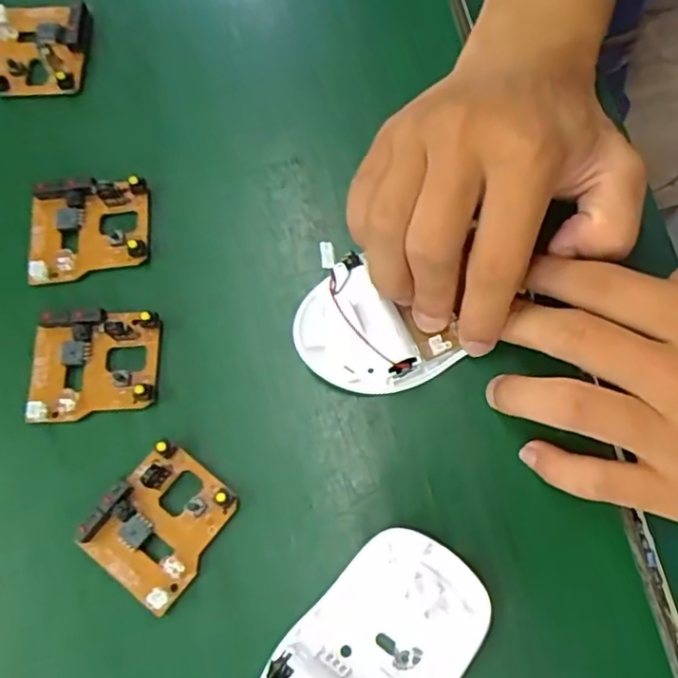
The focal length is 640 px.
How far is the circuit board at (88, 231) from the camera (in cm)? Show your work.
Endpoints: (29, 230), (150, 230)
Actual span ≈ 5.2 cm
Span in the image = 150 - 29 = 121 px
Depth = focal length * actual span / span in the image = 640 * 5.2 / 121 = 27.5 cm
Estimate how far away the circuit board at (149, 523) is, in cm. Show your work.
Endpoints: (208, 470), (114, 580)
Actual span ≈ 5.4 cm
Span in the image = sqrt((208 - 114)^2 + (580 - 470)^2) = 145 px
Depth = focal length * actual span / span in the image = 640 * 5.4 / 145 = 23.8 cm
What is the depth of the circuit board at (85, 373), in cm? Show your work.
Endpoints: (31, 366), (159, 366)
Actual span ≈ 5.1 cm
Span in the image = 159 - 31 = 128 px
Depth = focal length * actual span / span in the image = 640 * 5.1 / 128 = 25.5 cm
